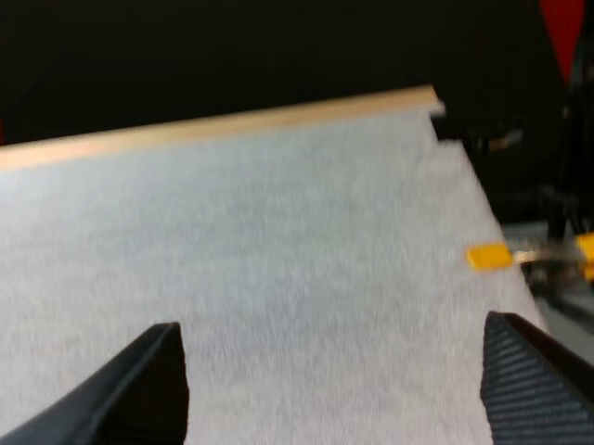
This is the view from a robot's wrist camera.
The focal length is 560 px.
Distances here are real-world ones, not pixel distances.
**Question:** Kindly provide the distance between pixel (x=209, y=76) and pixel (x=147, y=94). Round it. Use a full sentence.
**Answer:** The direct distance between pixel (x=209, y=76) and pixel (x=147, y=94) works out to 8 cm.

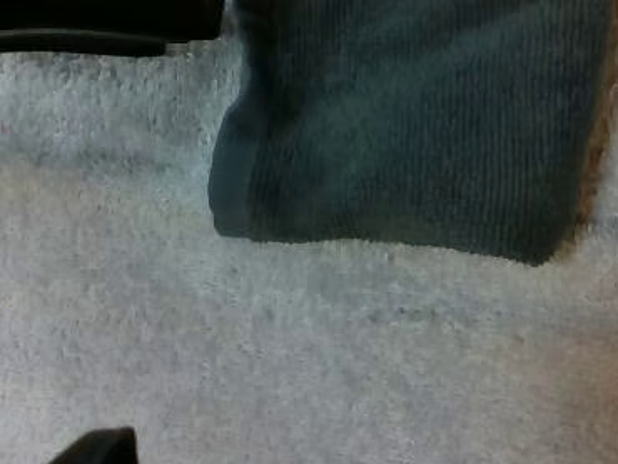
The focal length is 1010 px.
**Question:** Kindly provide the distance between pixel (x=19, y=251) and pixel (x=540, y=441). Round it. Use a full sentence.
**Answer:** The direct distance between pixel (x=19, y=251) and pixel (x=540, y=441) works out to 19 cm.

